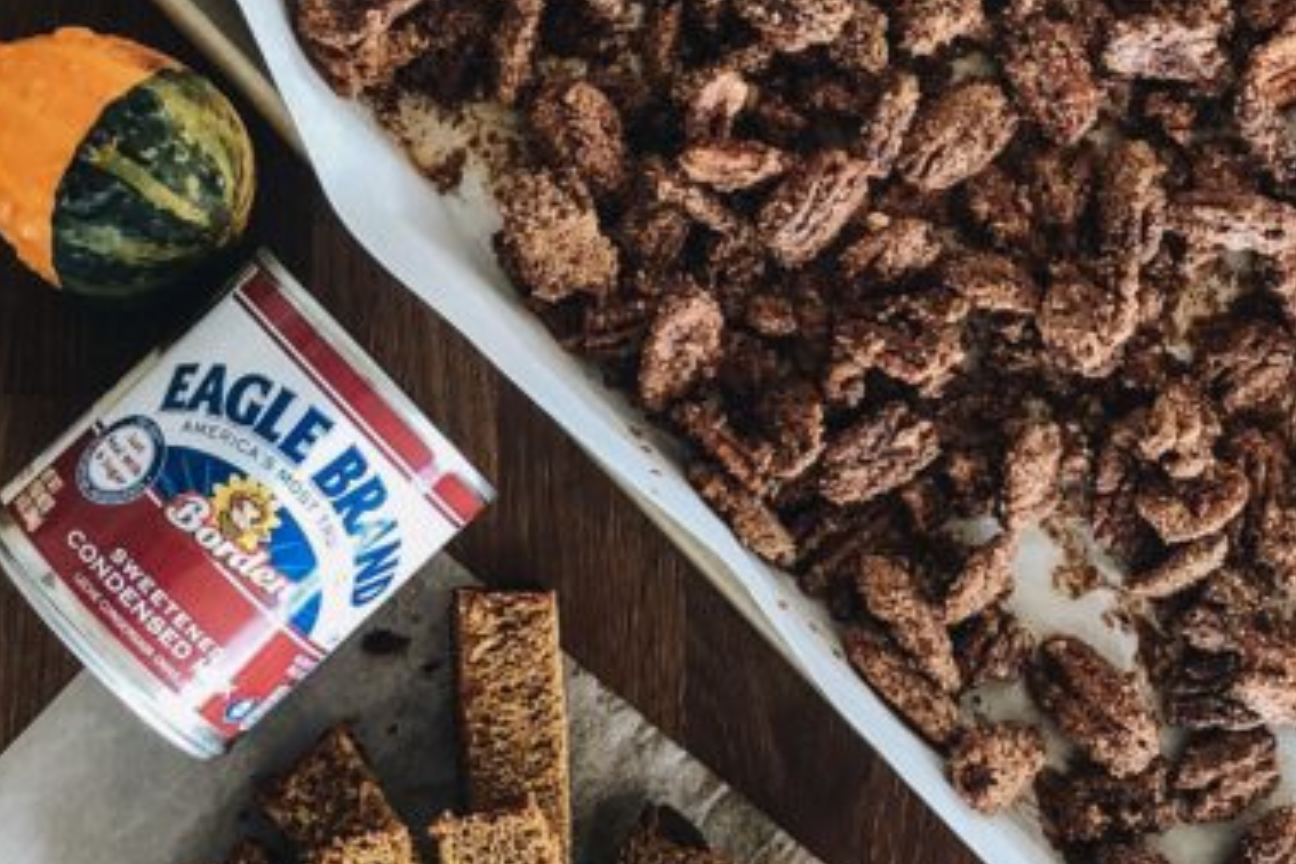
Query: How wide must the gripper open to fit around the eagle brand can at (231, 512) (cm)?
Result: Looks like 7.2 cm.
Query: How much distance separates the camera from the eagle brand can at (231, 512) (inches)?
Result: The eagle brand can at (231, 512) sits about 30.2 in away.
